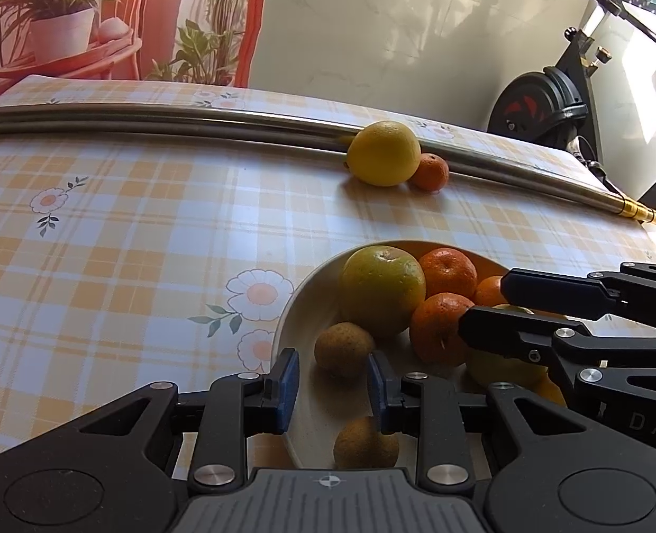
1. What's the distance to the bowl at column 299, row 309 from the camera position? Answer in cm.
approx. 18.9 centimeters
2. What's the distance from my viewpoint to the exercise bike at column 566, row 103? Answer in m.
approx. 1.011 meters
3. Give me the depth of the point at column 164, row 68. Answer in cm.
approx. 80.8 centimeters
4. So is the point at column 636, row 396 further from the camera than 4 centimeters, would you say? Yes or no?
yes
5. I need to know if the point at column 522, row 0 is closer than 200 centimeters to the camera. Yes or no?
yes
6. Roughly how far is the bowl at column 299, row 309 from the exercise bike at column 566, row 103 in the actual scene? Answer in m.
approx. 1.247 meters
